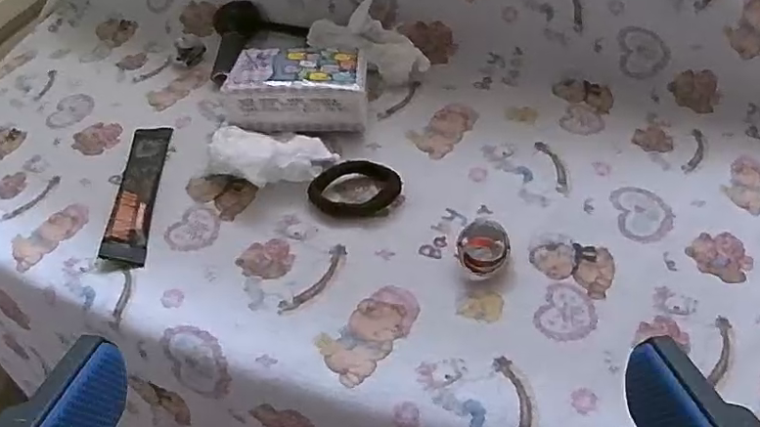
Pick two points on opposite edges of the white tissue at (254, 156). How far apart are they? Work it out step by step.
Physical span ≈ 5.9 cm
Edge pixels: (207, 150), (326, 167)
Span in pixels = √((326 - 207)² + (167 - 150)²) = 120 px
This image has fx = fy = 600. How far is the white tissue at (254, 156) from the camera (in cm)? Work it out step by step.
Depth = focal length × physical span / span in pixels = 600 × 5.9 / 120 = 29.5 cm
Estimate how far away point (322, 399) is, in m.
0.207
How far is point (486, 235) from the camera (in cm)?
24.5
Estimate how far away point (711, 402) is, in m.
0.080
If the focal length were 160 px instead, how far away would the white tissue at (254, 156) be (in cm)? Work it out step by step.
Depth = focal length × physical span / span in pixels = 160 × 5.9 / 120 = 7.9 cm
